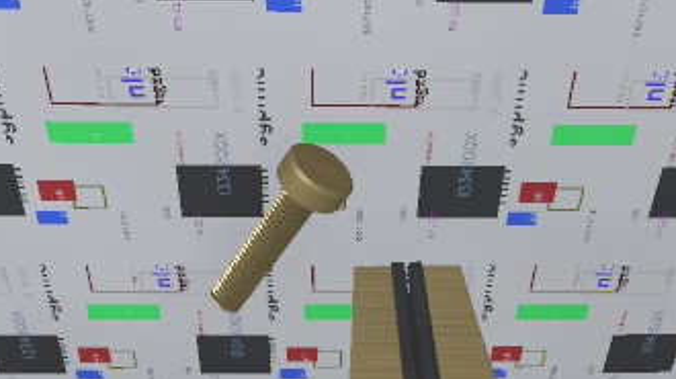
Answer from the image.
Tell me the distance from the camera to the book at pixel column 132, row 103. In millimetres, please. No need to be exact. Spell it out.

one hundred eighty-eight millimetres

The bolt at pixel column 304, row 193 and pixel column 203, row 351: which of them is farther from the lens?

pixel column 203, row 351

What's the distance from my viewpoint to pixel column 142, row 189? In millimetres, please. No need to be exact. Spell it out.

two hundred one millimetres

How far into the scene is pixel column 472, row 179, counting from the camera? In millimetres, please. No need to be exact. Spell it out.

two hundred millimetres

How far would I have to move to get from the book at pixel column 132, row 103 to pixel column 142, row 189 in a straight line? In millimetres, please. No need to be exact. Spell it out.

twenty-two millimetres

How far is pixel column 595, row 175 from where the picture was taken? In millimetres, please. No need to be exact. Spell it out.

two hundred millimetres

